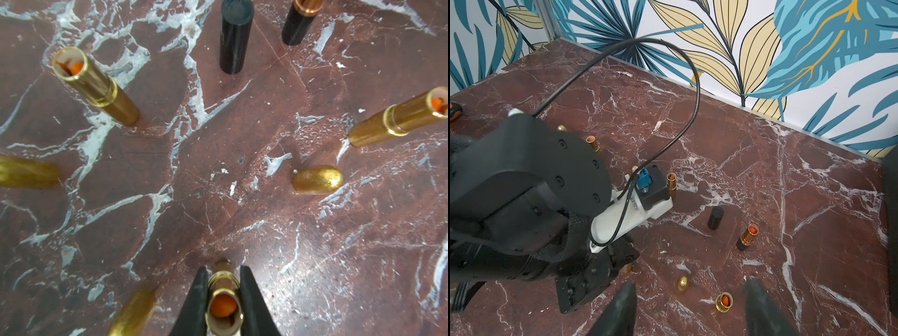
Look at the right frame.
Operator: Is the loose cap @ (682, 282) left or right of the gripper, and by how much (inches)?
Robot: Left 0.4 in.
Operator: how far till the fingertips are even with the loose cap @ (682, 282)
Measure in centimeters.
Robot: Approx. 14.5 cm.
